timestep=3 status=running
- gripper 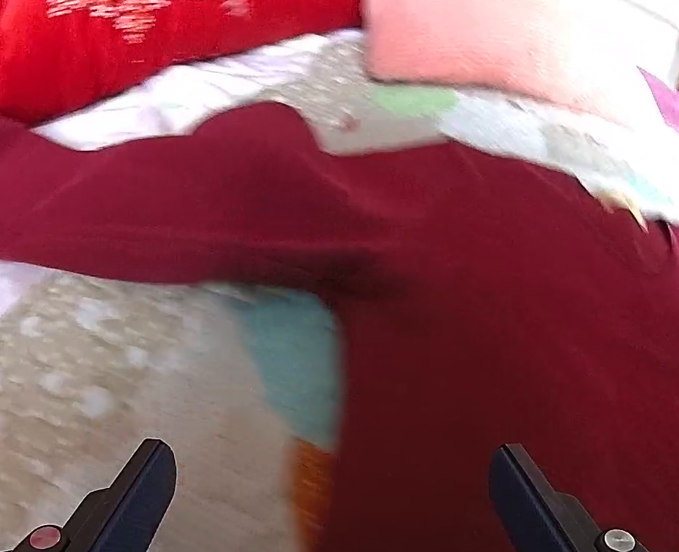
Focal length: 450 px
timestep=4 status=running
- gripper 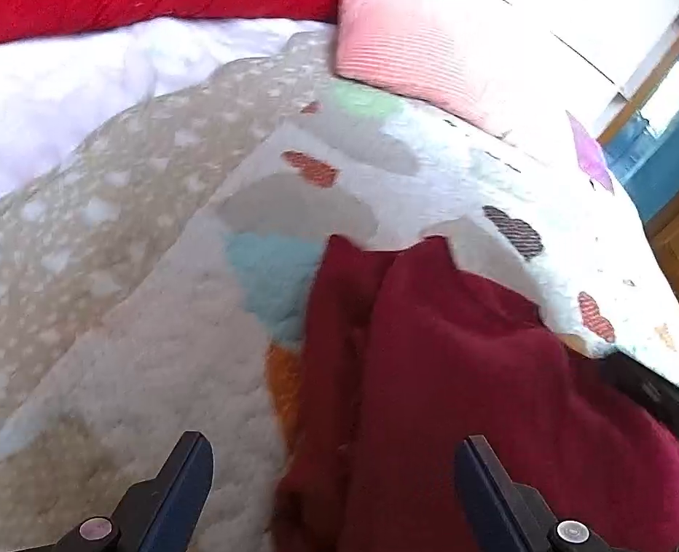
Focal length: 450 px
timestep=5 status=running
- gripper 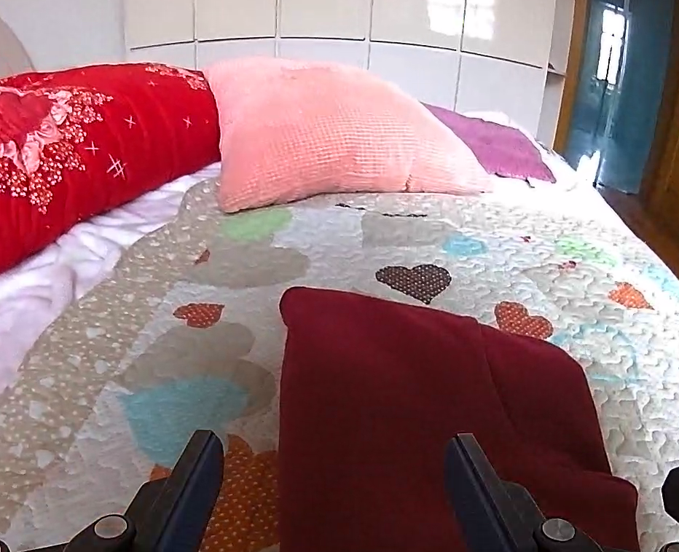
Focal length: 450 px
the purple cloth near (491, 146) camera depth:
35.3 in
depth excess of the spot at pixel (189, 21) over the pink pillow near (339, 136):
52.8 in
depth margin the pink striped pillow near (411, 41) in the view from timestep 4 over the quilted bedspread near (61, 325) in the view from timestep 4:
12.8 in
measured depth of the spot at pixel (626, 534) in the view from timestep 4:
7.6 in
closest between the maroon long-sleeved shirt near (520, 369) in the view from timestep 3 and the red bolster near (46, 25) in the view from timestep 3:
The maroon long-sleeved shirt
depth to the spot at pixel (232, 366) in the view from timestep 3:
7.2 in
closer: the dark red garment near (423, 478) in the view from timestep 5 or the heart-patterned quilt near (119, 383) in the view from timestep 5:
The dark red garment
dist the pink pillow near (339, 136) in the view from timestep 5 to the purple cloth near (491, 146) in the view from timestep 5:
17.5 in
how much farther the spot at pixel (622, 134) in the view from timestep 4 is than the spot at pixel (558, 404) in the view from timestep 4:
92.7 in
